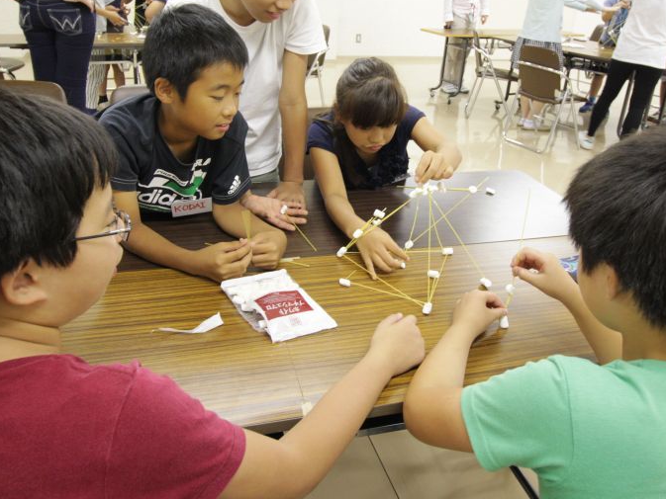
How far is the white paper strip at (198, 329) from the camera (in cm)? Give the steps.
Edges: (156, 330), (220, 314)
Actual size ≈ 13.7 cm
Apparent size = √((220 - 156)² + (330 - 314)²) = 66 px
Focal length ≈ 520 px
Distance from the camera = focal length × actual size / apparent size = 520 × 13.7 / 66 = 107.9 cm
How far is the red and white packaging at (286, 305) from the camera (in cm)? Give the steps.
Edges: (220, 284), (337, 325)
Actual size ≈ 27.3 cm
Apparent size = √((337 - 220)² + (325 - 284)²) = 124 px
Distance from the camera = focal length × actual size / apparent size = 520 × 27.3 / 124 = 114.5 cm
